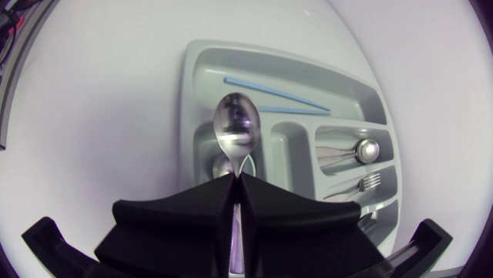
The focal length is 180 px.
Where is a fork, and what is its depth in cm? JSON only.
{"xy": [370, 181], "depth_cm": 24.1}
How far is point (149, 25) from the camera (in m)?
0.185
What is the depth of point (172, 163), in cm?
15.3
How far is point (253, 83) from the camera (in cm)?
20.8
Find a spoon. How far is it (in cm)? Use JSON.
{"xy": [236, 118], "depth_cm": 10.9}
